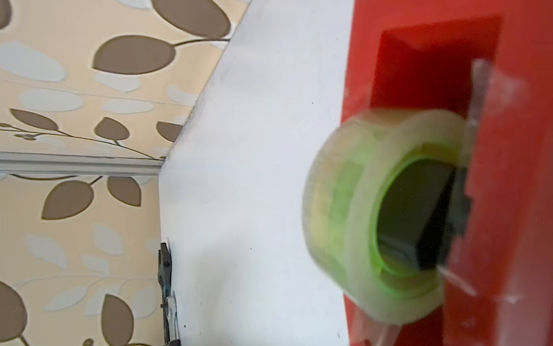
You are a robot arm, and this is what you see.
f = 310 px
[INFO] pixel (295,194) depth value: 25 cm
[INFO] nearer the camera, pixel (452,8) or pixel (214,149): pixel (452,8)
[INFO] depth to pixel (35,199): 80 cm
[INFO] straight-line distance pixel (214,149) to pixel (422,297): 39 cm
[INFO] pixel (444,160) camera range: 6 cm
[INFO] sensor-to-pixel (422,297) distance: 7 cm
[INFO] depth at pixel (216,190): 43 cm
